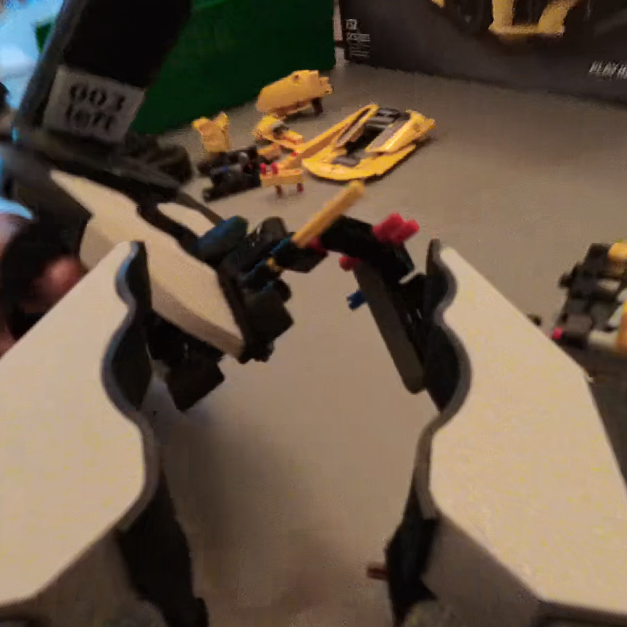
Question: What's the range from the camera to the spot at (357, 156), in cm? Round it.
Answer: about 46 cm

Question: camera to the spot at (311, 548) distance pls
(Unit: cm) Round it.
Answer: about 21 cm

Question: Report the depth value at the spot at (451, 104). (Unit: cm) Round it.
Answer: about 51 cm

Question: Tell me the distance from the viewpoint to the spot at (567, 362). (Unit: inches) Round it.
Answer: about 4 in

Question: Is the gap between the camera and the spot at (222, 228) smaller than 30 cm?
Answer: yes

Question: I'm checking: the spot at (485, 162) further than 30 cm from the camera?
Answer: yes

